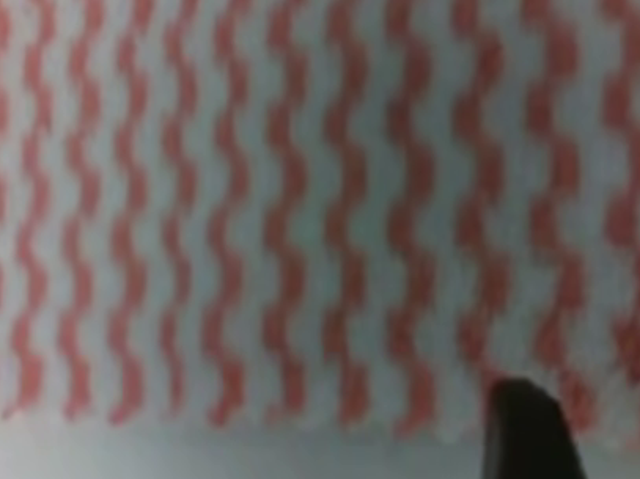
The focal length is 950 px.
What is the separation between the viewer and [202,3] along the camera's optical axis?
0.717 ft

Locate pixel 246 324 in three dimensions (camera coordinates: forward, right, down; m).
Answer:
(0.209, -0.016, 0.019)

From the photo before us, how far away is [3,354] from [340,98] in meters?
0.106

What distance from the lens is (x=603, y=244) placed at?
18.2 centimetres

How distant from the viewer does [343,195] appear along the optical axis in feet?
0.661

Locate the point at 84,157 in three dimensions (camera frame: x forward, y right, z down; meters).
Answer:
(0.229, -0.057, -0.020)

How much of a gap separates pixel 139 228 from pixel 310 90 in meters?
0.052

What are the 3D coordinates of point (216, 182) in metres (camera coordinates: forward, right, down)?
(0.214, -0.023, -0.013)

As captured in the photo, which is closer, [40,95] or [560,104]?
[560,104]

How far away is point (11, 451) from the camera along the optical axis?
234mm

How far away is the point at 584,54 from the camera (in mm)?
185

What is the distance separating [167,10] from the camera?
0.222 m

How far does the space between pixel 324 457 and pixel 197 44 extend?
0.317ft

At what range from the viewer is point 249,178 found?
0.211m

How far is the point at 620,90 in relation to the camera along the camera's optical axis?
0.182m

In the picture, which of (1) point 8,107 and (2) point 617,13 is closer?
(2) point 617,13

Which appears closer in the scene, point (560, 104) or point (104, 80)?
point (560, 104)

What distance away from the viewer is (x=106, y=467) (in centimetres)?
22.3

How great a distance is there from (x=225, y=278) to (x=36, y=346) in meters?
0.055

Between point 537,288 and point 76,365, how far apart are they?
0.110 m
